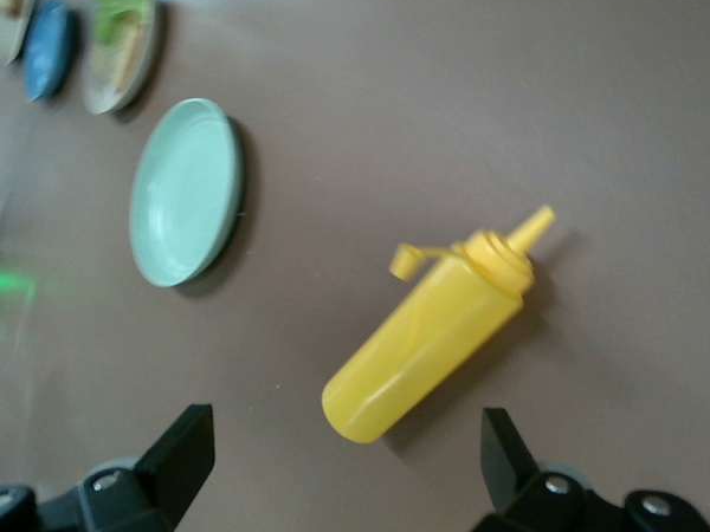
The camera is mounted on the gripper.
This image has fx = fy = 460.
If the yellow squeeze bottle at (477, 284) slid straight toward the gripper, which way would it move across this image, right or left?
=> Left
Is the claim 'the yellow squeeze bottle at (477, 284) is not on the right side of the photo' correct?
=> No
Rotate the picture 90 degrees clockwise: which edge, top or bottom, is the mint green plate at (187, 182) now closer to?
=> Top
